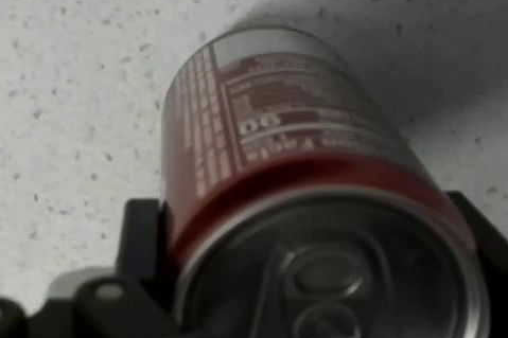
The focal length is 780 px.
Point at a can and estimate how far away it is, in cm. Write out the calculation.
Location: (320, 245)
Edge pixels: (167, 234), (454, 206)
Span in pixels = sqrt((454 - 167)^2 + (234 - 206)^2) = 288 px
Actual span ≈ 4.9 cm
Depth = focal length * actual span / span in pixels = 780 * 4.9 / 288 = 13.3 cm
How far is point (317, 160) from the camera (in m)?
0.131
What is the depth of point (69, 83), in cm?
23.0
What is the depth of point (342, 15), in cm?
22.0
